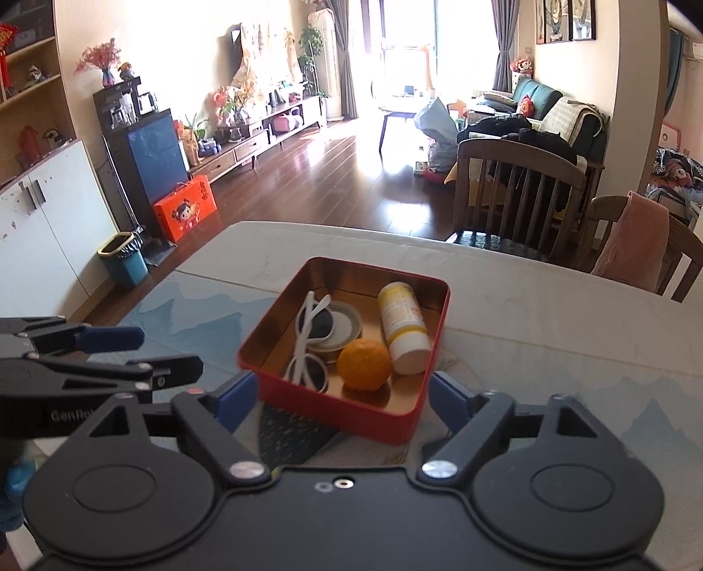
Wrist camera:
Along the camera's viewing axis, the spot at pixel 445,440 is twenty-eight centimetres out.
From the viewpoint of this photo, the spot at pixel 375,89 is four hundred three centimetres away.
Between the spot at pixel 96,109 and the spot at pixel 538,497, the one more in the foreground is the spot at pixel 538,497.
